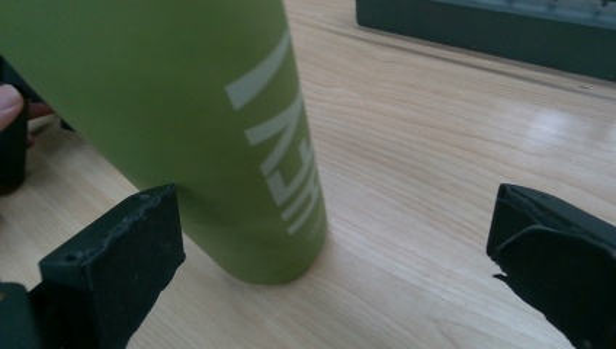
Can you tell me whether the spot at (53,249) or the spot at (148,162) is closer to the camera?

the spot at (148,162)

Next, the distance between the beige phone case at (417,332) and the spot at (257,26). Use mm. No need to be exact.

not in this picture

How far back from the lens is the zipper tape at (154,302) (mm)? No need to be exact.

not found

